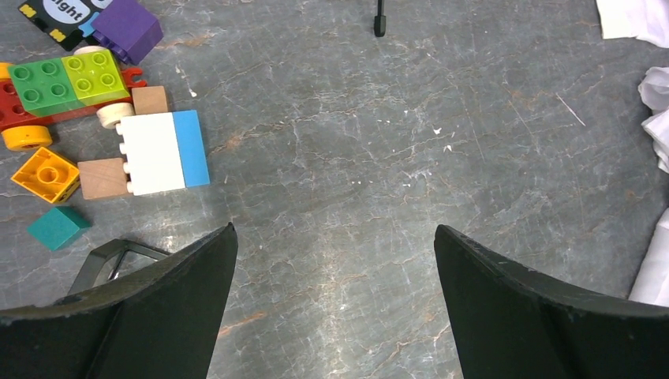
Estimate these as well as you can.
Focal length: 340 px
Query: Can you measure the surface at x=194, y=119 to the surface at x=330, y=212? Reply in plain English.
Result: Taking depth into account, the surface at x=194, y=119 and the surface at x=330, y=212 are 15.6 centimeters apart.
Query: When you look at this picture and think about how far things are from the camera, which would you say is nearer, the surface at x=194, y=119 or the surface at x=330, y=212? Reply in plain English.
Result: The surface at x=194, y=119 and the surface at x=330, y=212 differ in depth, and the closer of them is the surface at x=194, y=119.
Query: Which is farther out, the surface at x=220, y=361 or the surface at x=108, y=92? Reply in plain English.
Result: Of the two, the surface at x=220, y=361 and the surface at x=108, y=92, the farther is the surface at x=220, y=361.
Query: Please tell me the depth of the surface at x=258, y=63 as seen from the camera. Reply in plain English.
Result: The camera sees the surface at x=258, y=63 at a depth of 33.7 centimeters.
Query: what depth is the surface at x=283, y=184 at
Reply in plain English.
Result: The camera is separated from the surface at x=283, y=184 by 34.1 centimeters.
Query: distance camera the surface at x=360, y=35
Reply in plain English.
Result: Measured from the camera, the surface at x=360, y=35 is 37.5 centimeters away.
